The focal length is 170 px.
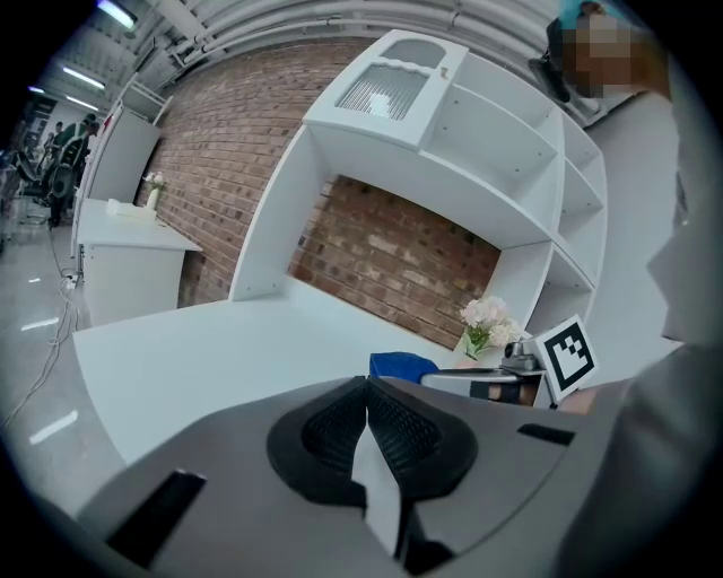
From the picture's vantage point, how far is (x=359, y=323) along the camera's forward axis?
1.941 feet

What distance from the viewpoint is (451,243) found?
23.97 inches

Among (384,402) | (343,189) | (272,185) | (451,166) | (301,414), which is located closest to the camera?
(301,414)

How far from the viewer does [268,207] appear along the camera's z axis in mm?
372

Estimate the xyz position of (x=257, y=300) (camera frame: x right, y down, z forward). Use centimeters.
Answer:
(-32.4, 2.9, 46.9)

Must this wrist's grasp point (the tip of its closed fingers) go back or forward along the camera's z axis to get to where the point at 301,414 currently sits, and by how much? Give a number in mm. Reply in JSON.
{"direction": "back", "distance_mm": 49}

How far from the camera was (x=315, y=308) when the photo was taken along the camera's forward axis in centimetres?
60.0

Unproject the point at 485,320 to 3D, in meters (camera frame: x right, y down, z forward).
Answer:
(0.266, 0.064, 0.328)

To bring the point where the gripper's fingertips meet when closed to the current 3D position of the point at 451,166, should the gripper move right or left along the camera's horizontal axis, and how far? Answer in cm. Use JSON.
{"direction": "right", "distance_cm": 18.3}

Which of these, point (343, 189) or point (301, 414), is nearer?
point (301, 414)

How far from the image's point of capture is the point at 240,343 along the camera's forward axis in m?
0.276

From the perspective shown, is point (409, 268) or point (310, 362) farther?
point (409, 268)

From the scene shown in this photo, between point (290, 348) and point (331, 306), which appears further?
point (331, 306)

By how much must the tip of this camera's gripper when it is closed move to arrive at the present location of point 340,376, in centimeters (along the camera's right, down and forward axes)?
(-5.7, 12.4, 22.2)

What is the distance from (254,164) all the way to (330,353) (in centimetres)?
94.3

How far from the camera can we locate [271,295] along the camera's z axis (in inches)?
22.09

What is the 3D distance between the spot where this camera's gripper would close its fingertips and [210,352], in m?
0.285

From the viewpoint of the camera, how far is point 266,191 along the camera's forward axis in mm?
348

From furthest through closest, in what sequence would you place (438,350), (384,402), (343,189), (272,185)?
1. (343,189)
2. (438,350)
3. (272,185)
4. (384,402)

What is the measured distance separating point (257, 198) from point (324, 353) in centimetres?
76.3

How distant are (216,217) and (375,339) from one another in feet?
3.272

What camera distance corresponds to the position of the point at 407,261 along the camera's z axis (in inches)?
24.92

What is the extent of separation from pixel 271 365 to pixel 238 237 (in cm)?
71.7

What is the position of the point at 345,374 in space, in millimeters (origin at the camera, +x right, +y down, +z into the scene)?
(-41, 179, 346)

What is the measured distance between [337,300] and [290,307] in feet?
0.525

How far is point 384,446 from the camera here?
0.082 m

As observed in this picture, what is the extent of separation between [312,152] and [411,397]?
1.907ft
